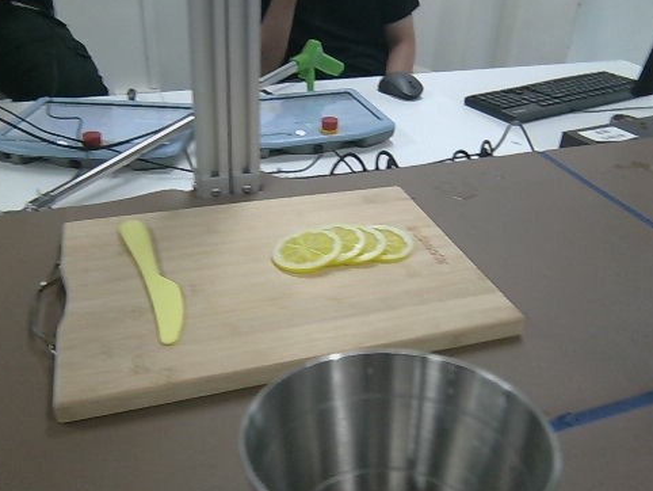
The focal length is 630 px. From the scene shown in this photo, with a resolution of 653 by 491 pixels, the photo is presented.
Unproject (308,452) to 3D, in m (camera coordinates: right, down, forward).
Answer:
(-0.004, 0.049, 0.147)

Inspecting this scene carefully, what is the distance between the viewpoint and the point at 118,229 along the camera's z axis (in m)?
0.557

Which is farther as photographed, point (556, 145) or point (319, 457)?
point (556, 145)

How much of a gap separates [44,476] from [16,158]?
72.4 cm

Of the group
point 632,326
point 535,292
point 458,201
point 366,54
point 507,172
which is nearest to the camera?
point 632,326

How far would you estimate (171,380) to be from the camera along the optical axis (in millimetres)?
398

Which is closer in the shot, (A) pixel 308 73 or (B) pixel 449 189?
(B) pixel 449 189

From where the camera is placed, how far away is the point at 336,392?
0.494 feet

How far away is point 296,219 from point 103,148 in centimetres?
47.6

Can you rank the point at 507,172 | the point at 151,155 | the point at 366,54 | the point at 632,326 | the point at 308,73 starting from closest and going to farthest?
the point at 632,326 < the point at 507,172 < the point at 151,155 < the point at 308,73 < the point at 366,54

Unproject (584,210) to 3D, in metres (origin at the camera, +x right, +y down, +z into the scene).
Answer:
(0.272, -0.036, 0.666)

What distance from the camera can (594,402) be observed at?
1.374 feet

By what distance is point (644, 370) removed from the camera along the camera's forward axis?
0.448m

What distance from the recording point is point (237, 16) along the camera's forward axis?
0.571 m

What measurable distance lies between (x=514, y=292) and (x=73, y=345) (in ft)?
1.136

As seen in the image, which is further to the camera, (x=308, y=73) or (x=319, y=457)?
(x=308, y=73)

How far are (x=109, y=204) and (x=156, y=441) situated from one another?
32.1cm

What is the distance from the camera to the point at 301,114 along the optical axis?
3.639 feet

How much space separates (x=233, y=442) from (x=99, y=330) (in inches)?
5.21

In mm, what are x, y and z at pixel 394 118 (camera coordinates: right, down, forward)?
(129, -239, 1198)

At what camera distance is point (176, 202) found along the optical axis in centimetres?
63.0

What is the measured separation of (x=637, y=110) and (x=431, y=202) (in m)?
0.850

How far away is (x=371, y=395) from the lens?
15.2 cm
